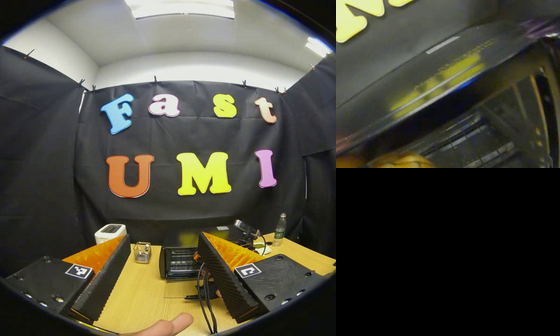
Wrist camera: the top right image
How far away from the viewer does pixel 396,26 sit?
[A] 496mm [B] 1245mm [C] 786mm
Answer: [A]
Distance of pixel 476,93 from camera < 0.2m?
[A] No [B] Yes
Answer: [B]
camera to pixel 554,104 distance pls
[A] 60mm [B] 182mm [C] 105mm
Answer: [C]
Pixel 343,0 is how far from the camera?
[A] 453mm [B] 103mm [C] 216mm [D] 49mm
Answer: [A]
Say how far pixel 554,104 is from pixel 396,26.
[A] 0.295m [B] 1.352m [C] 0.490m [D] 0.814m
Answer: [C]
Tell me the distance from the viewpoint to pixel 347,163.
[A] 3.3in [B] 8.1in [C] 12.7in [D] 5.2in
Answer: [A]
